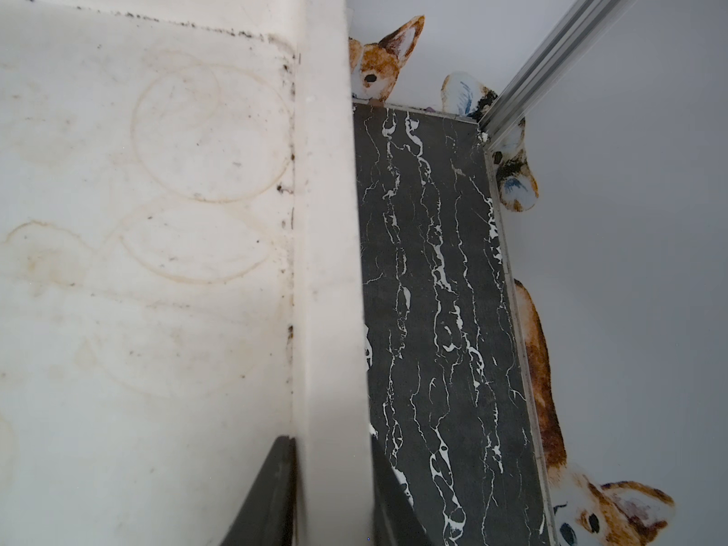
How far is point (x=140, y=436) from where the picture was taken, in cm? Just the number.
8.7
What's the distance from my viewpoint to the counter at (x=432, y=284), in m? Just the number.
0.411
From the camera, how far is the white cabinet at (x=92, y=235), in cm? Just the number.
9.7
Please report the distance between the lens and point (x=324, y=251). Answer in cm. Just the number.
8.2
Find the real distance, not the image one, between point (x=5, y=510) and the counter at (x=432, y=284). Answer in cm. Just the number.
38.9
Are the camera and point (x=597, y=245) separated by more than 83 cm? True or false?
False
